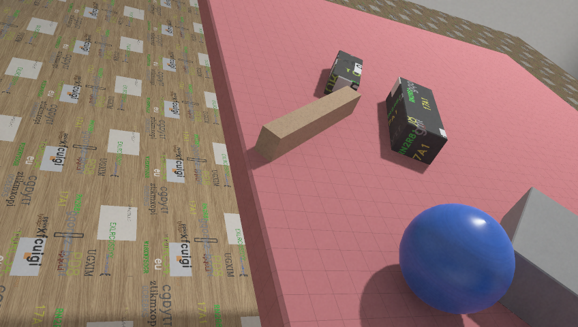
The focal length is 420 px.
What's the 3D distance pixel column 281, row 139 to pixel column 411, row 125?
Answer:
12.0 cm
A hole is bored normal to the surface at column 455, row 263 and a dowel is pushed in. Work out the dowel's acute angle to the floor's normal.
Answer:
63°
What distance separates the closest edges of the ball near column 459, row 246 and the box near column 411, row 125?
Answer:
10.7 cm
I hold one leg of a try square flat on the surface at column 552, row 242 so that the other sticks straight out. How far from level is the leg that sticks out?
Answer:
90°
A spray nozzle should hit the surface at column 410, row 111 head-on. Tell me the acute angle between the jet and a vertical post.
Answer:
0°
